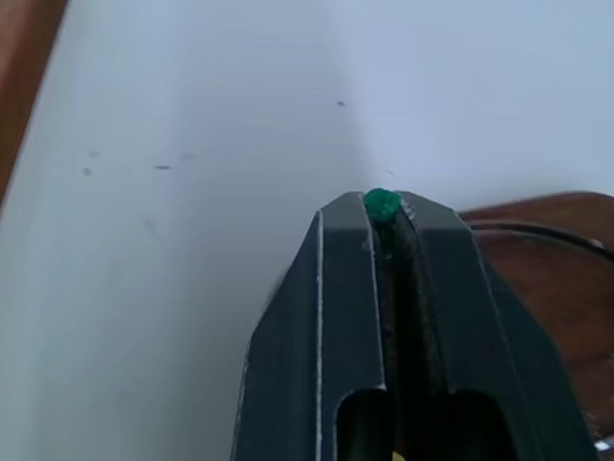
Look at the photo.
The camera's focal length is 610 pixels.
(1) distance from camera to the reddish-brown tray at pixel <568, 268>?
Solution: About 0.125 m
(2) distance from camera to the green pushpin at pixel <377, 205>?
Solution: About 0.093 m
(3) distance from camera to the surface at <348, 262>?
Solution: About 0.072 m
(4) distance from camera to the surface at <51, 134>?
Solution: About 0.182 m
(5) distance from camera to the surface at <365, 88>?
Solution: About 0.169 m
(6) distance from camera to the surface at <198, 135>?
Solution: About 0.172 m
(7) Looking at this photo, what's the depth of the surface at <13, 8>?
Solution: About 0.191 m
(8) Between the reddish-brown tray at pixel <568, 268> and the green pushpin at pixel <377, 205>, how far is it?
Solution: About 0.055 m
